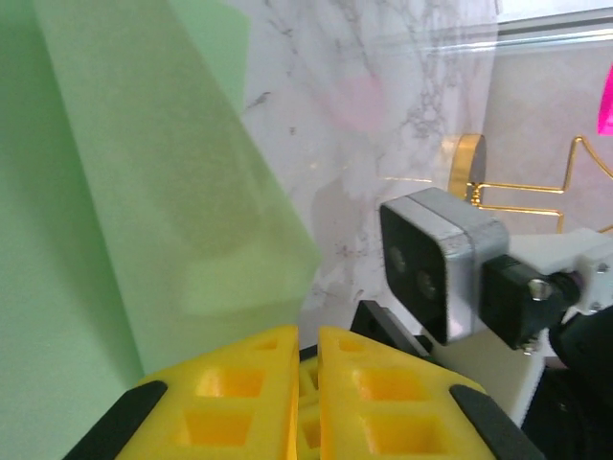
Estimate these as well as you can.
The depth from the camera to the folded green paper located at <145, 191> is 10.2 cm.
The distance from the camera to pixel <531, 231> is 58.9 cm.
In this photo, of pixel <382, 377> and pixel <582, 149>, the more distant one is pixel <582, 149>.
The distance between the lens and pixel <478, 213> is 11.9 cm.
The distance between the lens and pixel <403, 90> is 26.3 cm.
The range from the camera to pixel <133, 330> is 10.5 cm.
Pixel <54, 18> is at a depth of 7.8 cm.
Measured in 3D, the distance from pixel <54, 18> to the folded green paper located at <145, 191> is 4.2 cm.
